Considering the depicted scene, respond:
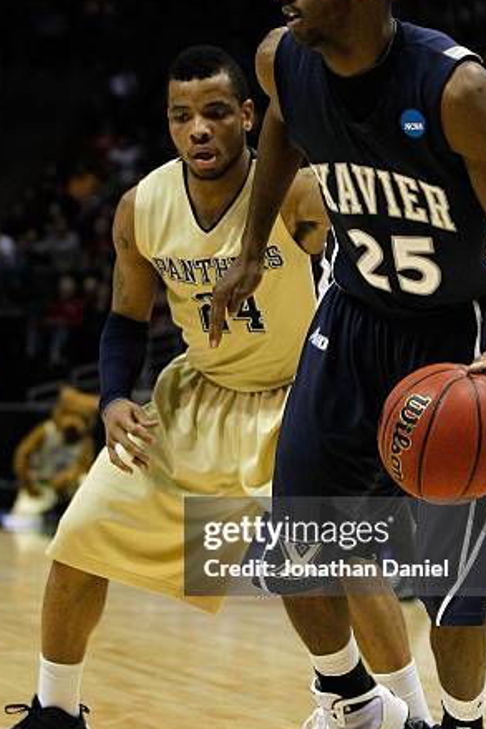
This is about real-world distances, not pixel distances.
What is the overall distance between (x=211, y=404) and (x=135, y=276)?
370 millimetres

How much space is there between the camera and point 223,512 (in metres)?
8.63

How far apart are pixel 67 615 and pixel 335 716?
1004 mm

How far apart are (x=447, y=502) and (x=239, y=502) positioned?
2.08 m

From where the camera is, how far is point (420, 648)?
14321mm

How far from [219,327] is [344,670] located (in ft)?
2.57

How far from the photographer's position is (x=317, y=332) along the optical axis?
25.1 ft

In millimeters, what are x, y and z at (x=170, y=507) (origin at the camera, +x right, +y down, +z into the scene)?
(-172, 336, 8578)

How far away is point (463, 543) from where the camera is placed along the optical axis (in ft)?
23.2

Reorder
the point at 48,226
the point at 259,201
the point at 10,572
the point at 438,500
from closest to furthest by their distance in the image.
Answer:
the point at 438,500
the point at 259,201
the point at 10,572
the point at 48,226

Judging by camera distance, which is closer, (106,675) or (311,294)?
(311,294)

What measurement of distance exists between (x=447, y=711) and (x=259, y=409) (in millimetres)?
1778

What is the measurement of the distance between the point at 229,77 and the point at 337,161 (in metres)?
1.46

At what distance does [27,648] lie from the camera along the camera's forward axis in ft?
43.9

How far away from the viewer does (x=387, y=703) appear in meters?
7.99

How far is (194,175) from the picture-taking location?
8.82 m

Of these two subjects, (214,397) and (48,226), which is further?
(48,226)

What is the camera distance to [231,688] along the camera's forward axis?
37.9ft

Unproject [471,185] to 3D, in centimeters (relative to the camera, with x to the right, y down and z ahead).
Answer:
(44, -34, 693)

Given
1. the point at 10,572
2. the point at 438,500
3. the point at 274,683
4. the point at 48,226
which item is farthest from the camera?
the point at 48,226

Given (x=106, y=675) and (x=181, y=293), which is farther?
(x=106, y=675)

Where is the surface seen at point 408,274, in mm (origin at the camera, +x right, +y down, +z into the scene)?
(326, -176, 7151)

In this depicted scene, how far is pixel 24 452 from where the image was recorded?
27.8 meters
